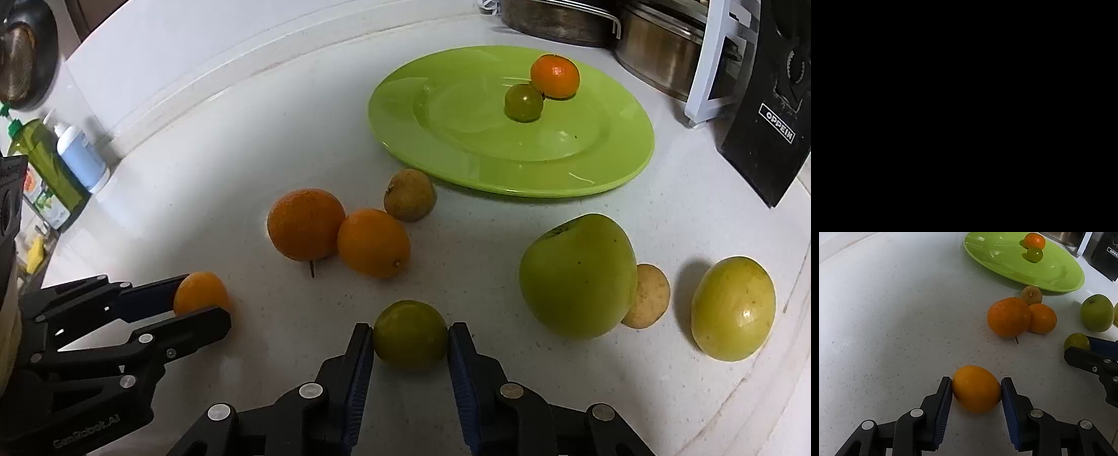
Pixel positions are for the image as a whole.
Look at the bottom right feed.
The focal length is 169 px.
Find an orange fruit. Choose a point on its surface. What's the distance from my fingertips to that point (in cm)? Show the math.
Where the fingertips would meet: pixel (976, 382), depth ~ 13.1 cm
Orange fruit: pixel (976, 388), depth ~ 10.6 cm
Ahead = object depth - fingertip depth = 10.6 - 13.1 = -2.5 cm
Right of the fingertips ~ 0.0 cm
Down from the fingertips ~ -0.3 cm
Distance = sqrt(ahead**2 + right**2 + down**2) = sqrt((-2.5)**2 + 0.0**2 + (-0.3)**2) = 2.5 cm
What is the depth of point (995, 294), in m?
0.205
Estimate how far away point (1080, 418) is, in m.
0.127
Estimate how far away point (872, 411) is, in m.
0.112
